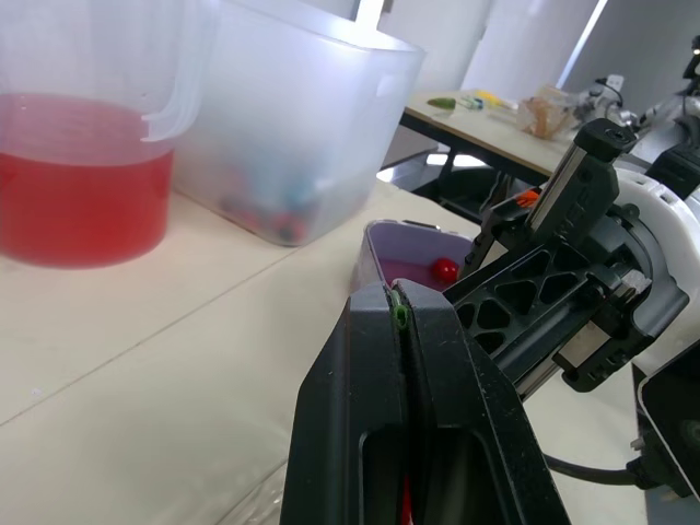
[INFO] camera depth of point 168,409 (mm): 288
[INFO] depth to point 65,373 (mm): 288
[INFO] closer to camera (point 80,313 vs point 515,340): point 515,340
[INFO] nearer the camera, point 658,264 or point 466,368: point 466,368
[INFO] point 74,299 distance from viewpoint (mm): 346
